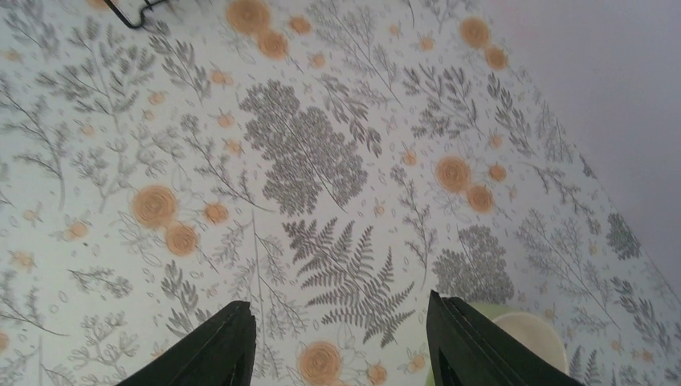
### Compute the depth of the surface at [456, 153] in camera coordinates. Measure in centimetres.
38.5

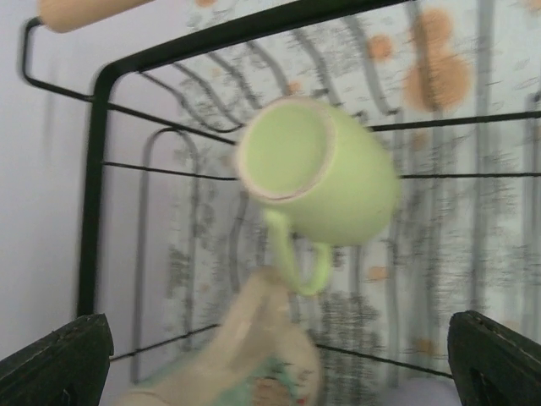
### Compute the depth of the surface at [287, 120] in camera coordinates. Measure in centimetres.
18.8

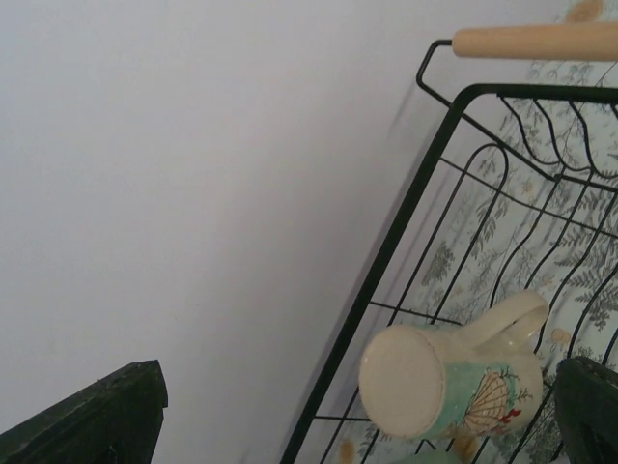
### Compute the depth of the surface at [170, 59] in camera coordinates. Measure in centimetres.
29.2

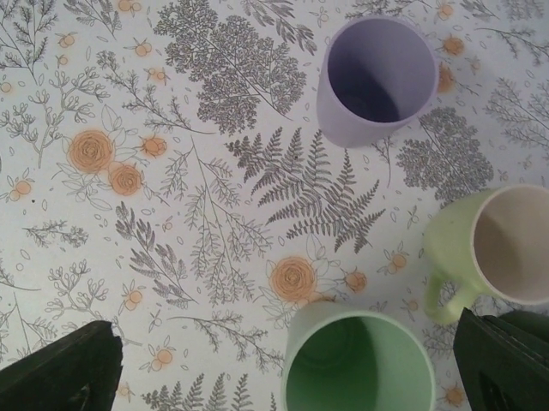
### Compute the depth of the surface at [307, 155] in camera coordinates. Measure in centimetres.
34.1

